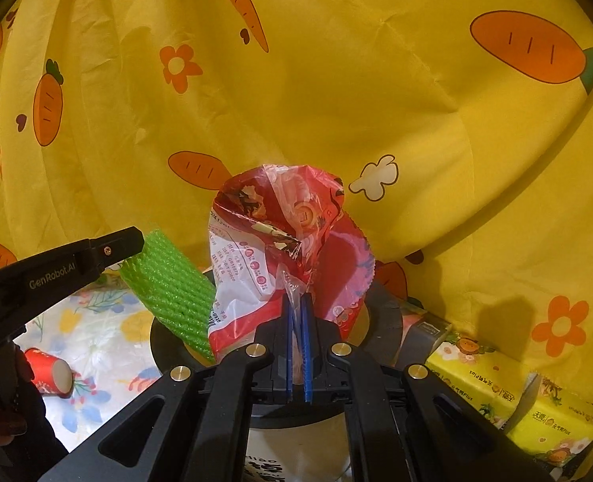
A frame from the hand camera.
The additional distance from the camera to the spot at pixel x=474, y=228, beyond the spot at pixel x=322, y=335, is 141 mm.
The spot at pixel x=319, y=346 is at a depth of 85 mm.
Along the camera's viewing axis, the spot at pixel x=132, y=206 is 383 mm out.
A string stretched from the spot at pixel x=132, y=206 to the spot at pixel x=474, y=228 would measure 543 mm.
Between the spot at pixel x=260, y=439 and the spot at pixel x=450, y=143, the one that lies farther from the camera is the spot at pixel x=450, y=143.
